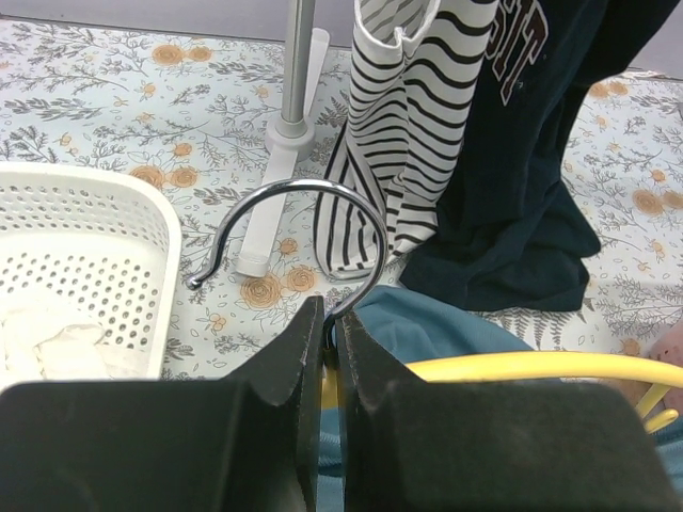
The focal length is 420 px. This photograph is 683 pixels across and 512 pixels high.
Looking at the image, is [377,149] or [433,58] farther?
[377,149]

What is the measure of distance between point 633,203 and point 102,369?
627mm

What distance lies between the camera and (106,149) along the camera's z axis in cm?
46.8

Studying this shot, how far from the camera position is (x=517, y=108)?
288 mm

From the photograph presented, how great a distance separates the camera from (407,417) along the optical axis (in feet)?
0.126

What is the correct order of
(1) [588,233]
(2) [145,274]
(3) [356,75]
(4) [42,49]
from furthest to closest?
(4) [42,49] → (1) [588,233] → (2) [145,274] → (3) [356,75]

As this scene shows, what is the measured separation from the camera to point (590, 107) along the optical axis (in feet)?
1.965

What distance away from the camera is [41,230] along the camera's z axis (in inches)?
15.76

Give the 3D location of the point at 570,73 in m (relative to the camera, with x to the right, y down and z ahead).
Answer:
(0.157, -0.124, 0.274)

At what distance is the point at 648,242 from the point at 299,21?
0.472 m

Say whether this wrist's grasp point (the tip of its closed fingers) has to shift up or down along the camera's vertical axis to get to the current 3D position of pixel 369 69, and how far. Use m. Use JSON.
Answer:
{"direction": "up", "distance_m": 0.122}

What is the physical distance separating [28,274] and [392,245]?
34.9 centimetres

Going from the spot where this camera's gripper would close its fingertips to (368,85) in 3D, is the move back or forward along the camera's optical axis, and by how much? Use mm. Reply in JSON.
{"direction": "forward", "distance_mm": 100}

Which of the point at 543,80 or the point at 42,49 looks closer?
the point at 543,80

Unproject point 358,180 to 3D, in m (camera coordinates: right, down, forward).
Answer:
(0.028, -0.087, 0.463)

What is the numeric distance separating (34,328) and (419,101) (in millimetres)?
368

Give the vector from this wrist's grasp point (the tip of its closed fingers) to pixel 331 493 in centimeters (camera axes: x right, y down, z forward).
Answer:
(0.0, 15.0, 15.0)

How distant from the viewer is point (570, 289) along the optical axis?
423 millimetres

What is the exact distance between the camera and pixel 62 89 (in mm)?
500

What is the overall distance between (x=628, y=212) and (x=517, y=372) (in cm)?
48.0

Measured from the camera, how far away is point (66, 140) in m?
0.468

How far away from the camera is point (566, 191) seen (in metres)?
0.465

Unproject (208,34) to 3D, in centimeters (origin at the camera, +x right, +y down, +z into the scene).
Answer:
(-17.7, -32.0, 59.0)

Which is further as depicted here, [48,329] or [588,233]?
[588,233]

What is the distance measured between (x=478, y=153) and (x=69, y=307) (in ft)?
1.252

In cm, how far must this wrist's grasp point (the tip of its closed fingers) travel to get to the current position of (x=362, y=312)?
25.5

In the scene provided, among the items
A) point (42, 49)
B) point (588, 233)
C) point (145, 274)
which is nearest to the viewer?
point (145, 274)
